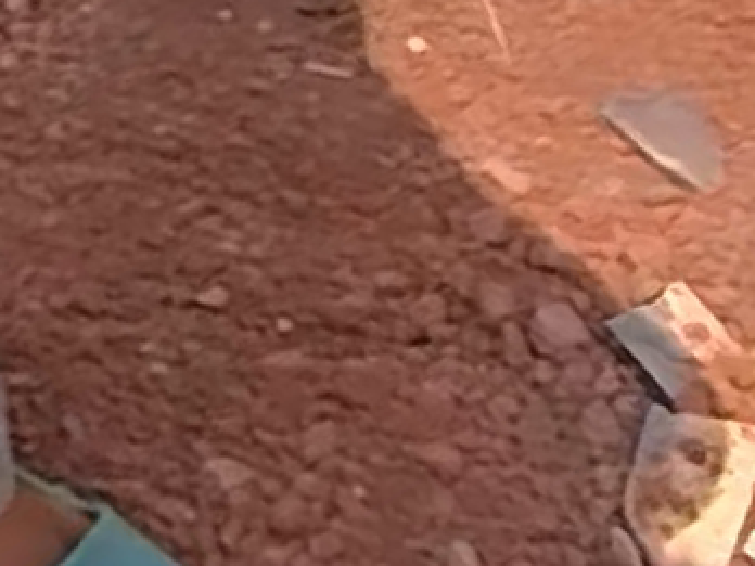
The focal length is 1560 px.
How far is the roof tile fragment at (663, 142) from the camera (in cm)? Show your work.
Edges: (615, 96), (716, 188)
Physical size ≈ 7.7 cm
Size in the image = sqrt((716 - 615)^2 + (188 - 96)^2) = 137 px
Distance from the camera = focal length * physical size / size in the image = 1560 * 7.7 / 137 = 87.7 cm
